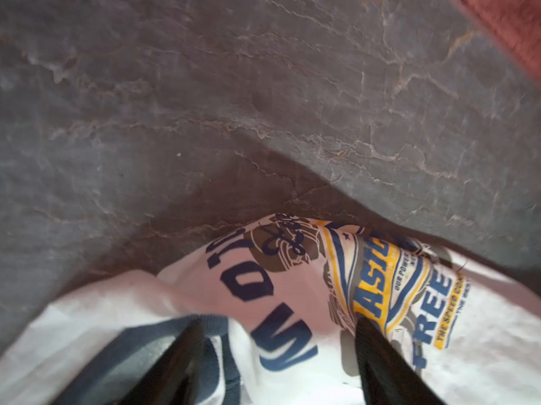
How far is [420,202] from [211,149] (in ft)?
0.650

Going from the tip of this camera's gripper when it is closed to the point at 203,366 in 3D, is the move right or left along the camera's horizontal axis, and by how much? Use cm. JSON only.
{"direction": "left", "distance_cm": 3.0}

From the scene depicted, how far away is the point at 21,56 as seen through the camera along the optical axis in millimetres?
135

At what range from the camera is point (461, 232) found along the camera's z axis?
0.233 m

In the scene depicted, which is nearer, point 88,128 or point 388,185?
point 88,128

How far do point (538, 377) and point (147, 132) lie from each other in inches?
15.34

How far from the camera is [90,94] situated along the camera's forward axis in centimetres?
14.5

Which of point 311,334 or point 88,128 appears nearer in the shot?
point 311,334

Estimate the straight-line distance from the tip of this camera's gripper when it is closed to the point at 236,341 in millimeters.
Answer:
17

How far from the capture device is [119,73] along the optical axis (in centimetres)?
14.7

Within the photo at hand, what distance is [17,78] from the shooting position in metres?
0.136

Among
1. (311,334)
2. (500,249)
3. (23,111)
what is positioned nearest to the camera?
(311,334)

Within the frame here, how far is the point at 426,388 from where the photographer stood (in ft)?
0.197

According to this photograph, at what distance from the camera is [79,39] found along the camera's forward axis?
0.462ft

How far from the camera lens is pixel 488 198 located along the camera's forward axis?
0.782 ft

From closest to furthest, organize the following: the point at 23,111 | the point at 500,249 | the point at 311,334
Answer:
the point at 311,334, the point at 23,111, the point at 500,249

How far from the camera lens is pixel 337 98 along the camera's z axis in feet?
0.605

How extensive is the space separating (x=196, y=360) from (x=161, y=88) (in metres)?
0.150

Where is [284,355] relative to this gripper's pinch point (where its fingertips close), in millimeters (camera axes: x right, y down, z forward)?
(3, 10, 3)

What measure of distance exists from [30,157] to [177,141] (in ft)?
0.270

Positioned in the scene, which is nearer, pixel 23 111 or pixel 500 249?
pixel 23 111

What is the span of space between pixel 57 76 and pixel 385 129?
23.6 centimetres

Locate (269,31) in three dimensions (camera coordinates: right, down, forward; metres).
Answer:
(0.000, -0.117, 0.166)

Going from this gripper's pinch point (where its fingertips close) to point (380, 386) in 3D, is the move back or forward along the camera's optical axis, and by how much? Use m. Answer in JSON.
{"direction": "back", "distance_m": 0.020}

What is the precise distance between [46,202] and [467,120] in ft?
1.152

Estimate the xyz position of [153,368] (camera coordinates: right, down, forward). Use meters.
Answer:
(-0.035, 0.047, 0.070)

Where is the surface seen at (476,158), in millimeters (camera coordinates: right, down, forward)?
(214, -43, 228)
